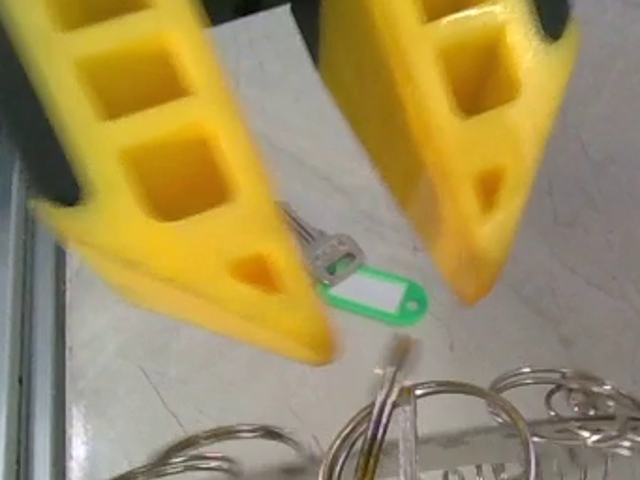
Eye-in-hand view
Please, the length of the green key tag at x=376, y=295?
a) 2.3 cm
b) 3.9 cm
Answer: b)
